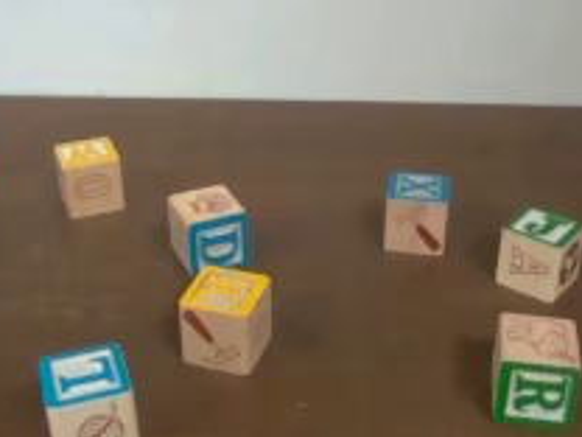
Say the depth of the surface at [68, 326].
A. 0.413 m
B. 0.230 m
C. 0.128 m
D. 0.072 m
A. 0.413 m
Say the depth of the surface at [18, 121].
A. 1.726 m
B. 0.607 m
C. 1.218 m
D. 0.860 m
B. 0.607 m
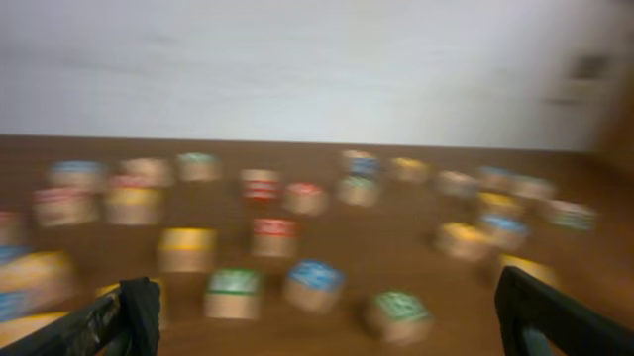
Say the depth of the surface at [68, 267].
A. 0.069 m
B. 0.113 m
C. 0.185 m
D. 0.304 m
D. 0.304 m
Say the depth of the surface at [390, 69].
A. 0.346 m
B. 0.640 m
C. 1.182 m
B. 0.640 m
